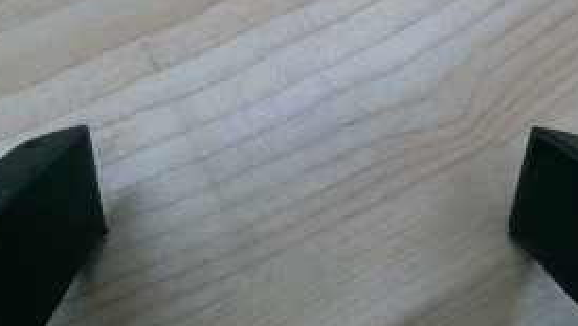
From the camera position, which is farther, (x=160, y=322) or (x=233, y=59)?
(x=233, y=59)

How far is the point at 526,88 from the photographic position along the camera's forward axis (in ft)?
0.40

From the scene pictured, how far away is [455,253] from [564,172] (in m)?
0.04

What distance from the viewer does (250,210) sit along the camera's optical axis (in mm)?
107

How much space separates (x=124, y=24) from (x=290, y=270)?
79 millimetres

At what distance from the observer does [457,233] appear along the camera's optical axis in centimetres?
10.8

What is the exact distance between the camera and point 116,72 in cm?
11.8

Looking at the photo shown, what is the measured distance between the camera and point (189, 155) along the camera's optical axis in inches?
4.37

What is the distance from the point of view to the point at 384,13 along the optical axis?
128 millimetres

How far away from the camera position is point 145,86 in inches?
4.60

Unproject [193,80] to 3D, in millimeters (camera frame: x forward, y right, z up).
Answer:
(118, -25, 22)

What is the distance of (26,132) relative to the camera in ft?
0.36

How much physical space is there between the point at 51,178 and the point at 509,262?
0.320 ft

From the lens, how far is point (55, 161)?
74mm

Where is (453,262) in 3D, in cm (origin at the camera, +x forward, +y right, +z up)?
(10.5, 3.8, -2.3)

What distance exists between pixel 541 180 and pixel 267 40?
0.245ft

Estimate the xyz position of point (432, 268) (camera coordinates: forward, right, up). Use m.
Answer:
(0.104, 0.033, -0.024)

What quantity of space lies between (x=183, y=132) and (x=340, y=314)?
0.06 meters
